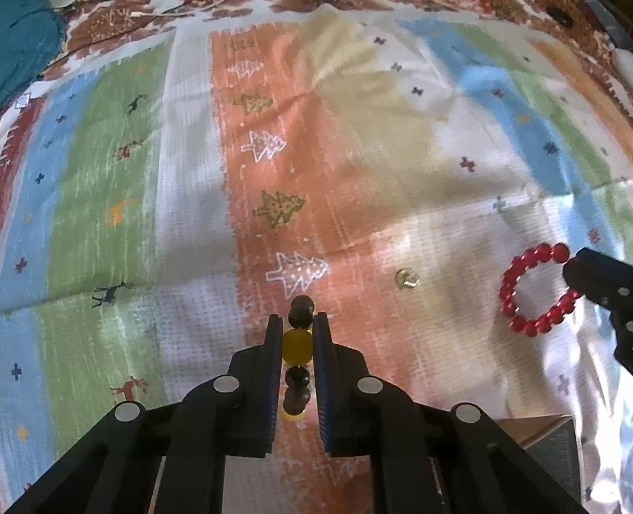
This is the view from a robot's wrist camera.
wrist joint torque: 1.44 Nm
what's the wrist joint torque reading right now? the wrist joint torque reads 1.44 Nm.
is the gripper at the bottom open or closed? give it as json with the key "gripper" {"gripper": "closed"}
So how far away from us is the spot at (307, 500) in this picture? 0.16 meters.
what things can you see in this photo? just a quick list striped cloth, beaded bracelets, small shiny round thing, gripper, teal fabric
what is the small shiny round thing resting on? it's resting on the striped cloth.
